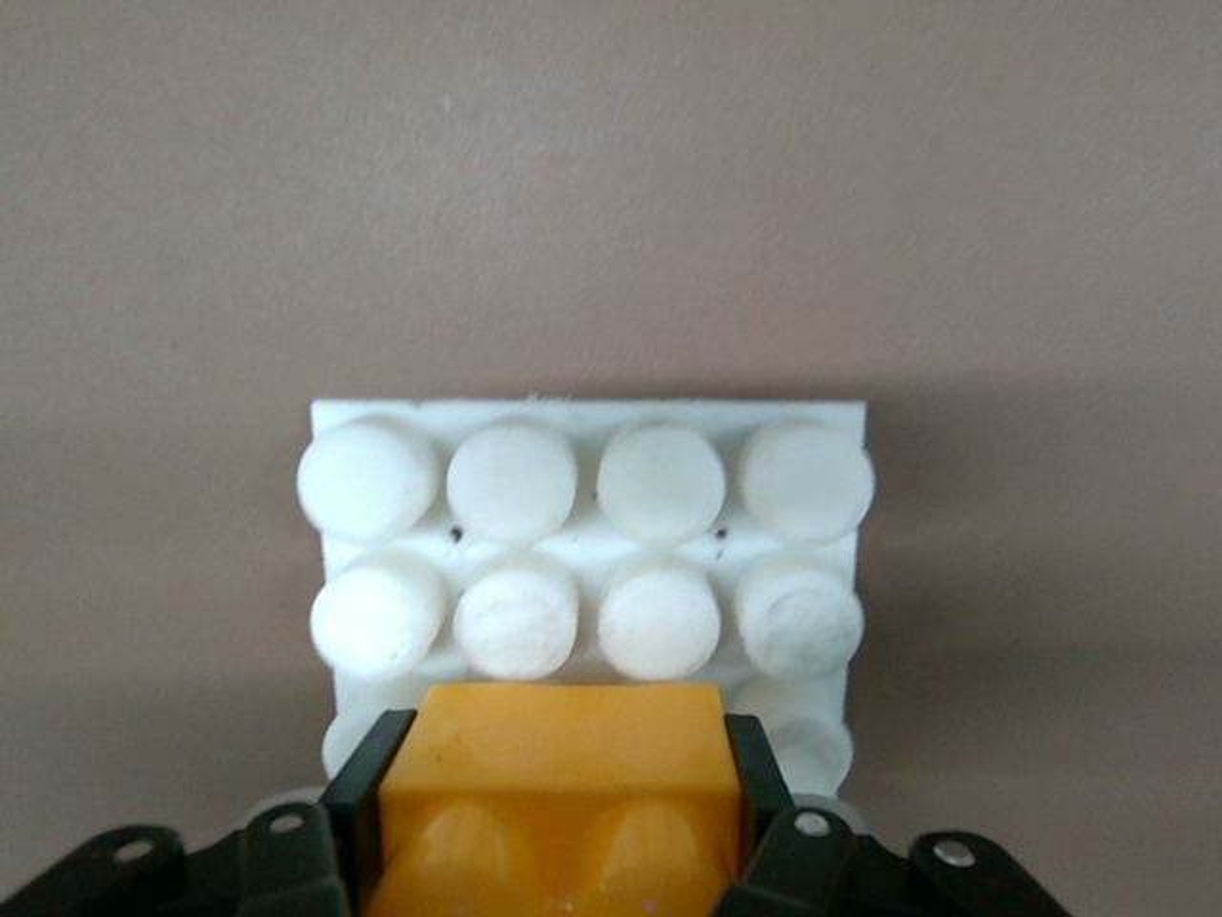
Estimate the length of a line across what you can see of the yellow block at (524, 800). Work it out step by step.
Physical span ≈ 6.0 cm
Edges: (380, 800), (739, 800)
Span in the image = 739 - 380 = 359 px
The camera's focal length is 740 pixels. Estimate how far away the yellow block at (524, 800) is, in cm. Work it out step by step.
Depth = focal length · physical span / span in the image = 740 · 6.0 / 359 = 12.4 cm
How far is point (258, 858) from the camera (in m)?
0.101
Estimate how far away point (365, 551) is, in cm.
17.3
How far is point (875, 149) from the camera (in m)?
0.163
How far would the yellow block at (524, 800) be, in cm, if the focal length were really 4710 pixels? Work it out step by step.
Depth = focal length · physical span / span in the image = 4710 · 6.0 / 359 = 78.7 cm
